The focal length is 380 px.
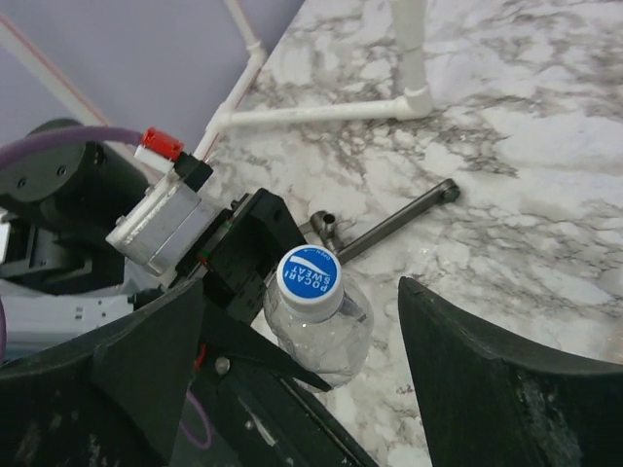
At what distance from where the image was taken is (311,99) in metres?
0.68

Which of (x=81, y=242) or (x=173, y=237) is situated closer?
(x=173, y=237)

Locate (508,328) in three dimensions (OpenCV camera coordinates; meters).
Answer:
(0.214, 0.101, 0.417)

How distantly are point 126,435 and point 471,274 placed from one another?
433 millimetres

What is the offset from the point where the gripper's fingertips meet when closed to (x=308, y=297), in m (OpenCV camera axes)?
(0.003, 0.007, 0.015)

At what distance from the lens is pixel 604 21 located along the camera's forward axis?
1.496 ft

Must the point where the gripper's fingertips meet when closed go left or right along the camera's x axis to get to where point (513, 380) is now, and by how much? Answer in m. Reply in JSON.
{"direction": "right", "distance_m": 0.038}

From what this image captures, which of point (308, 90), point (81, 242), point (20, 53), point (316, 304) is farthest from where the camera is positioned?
point (308, 90)

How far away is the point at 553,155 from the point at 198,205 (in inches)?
17.05

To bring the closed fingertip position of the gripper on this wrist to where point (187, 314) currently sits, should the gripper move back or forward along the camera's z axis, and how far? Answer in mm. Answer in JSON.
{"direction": "back", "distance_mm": 22}

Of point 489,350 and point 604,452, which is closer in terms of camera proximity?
point 604,452

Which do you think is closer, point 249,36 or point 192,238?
point 192,238

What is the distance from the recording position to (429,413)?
10.6 cm

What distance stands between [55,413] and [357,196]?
20.72 inches

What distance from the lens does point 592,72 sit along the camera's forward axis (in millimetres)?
446

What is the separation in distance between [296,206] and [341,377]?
408mm

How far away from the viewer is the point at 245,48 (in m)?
0.78

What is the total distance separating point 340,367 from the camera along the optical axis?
0.23m

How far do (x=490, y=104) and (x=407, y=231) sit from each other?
200mm

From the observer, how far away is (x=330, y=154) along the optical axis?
2.034 feet

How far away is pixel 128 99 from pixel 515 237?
65.6 cm

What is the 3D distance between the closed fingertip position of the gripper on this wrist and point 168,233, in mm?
69

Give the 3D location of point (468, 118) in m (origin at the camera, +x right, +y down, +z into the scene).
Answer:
(0.208, -0.159, 0.512)

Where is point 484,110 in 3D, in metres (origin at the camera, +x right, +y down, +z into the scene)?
(0.226, -0.167, 0.504)

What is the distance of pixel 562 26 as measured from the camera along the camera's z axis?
0.48 metres

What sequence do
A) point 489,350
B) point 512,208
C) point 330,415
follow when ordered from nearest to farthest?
point 489,350 → point 512,208 → point 330,415

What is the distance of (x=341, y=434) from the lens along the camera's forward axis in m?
0.48
